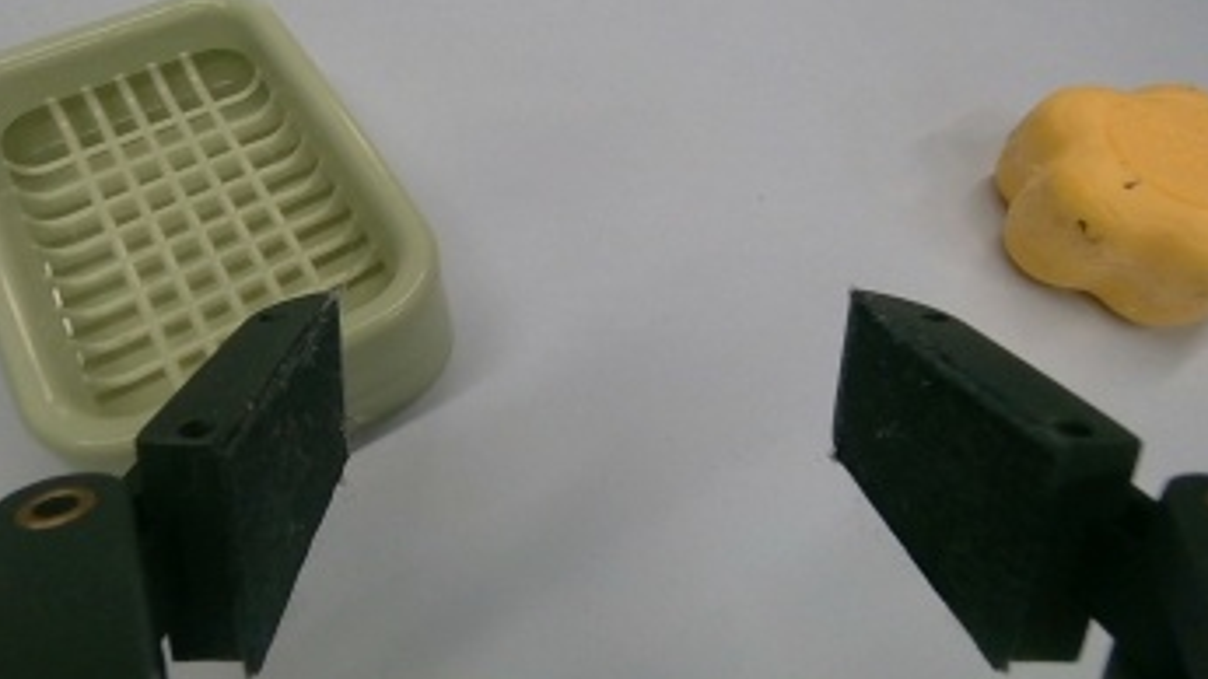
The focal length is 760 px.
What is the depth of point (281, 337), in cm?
8.7
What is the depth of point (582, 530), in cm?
15.9
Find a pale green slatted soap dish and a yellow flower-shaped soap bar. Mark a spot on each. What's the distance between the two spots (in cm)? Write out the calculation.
Pale green slatted soap dish: pixel (180, 194), depth ≈ 18.2 cm
Yellow flower-shaped soap bar: pixel (1125, 162), depth ≈ 17.7 cm
Difference across the image ≈ 22.4 cm
Depth difference = 18.2 - 17.7 = 0.5 cm
Distance = √(difference across the image² + depth difference²) = √(22.4² + 0.5²) = 22.4 cm
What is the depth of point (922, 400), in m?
0.08
